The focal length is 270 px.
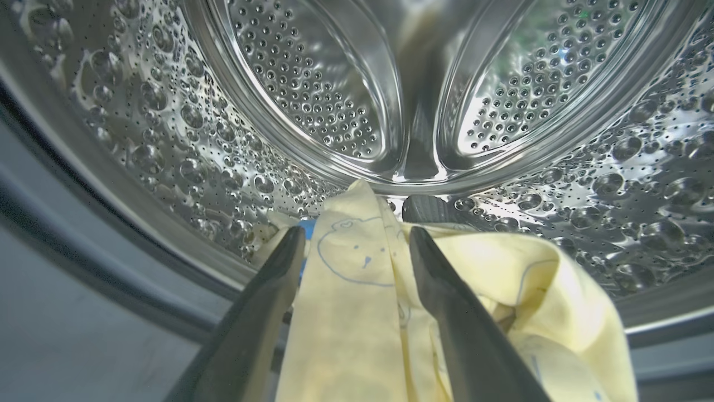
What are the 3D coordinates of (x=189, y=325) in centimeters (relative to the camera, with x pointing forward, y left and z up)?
(11.5, 7.1, -5.6)

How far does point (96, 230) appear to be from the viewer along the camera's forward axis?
0.295 feet

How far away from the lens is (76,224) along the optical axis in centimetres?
8.4

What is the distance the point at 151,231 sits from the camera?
11.0cm

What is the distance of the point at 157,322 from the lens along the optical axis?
0.343 feet

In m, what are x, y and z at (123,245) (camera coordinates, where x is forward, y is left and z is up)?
(0.099, 0.086, -0.019)

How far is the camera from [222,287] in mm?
135

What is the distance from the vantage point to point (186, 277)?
0.120 metres

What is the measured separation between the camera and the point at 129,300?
0.097 meters

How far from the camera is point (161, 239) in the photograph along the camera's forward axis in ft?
0.373
